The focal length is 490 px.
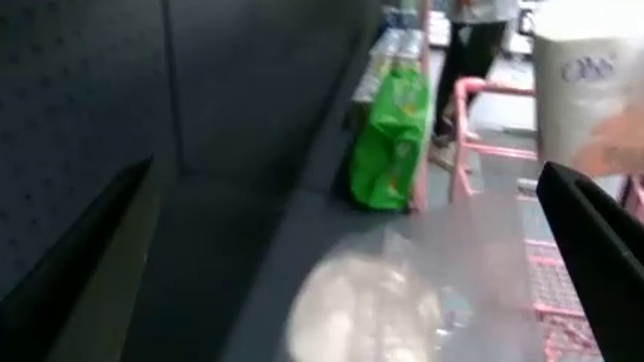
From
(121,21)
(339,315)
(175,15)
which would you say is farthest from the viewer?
(175,15)

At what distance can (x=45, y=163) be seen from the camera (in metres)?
0.389

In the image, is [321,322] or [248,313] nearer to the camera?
[321,322]

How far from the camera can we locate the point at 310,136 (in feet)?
2.388

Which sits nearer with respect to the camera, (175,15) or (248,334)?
(248,334)

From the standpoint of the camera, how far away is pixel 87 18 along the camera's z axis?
41.9cm

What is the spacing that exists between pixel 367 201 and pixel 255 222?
0.425ft

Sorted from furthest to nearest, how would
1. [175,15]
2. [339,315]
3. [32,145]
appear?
[175,15] > [32,145] > [339,315]

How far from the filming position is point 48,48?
38.0cm

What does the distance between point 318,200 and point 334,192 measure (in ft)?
0.080

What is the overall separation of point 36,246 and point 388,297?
31.2 cm

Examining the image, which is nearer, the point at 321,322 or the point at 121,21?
the point at 321,322

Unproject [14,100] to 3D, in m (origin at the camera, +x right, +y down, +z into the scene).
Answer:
(-0.221, -0.058, 0.353)

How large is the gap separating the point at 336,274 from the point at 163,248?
1.021 feet

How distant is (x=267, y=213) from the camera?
21.89 inches

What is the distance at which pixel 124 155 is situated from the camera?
0.494m

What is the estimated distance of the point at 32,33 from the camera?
0.364 metres

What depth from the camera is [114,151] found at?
47.7 cm

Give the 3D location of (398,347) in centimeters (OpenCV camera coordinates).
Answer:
(2.9, 6.3, 18.6)

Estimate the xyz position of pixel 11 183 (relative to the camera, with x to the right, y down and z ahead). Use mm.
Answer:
(-228, 2, 360)

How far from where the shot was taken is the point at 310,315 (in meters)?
0.210

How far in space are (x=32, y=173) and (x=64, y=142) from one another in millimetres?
42

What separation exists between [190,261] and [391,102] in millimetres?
288
